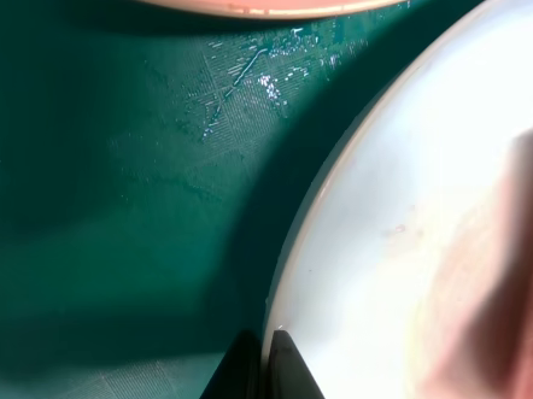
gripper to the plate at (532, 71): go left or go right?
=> From what I can see, right.
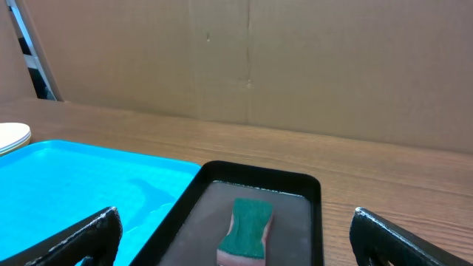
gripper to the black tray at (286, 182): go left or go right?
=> From what I can see, right.
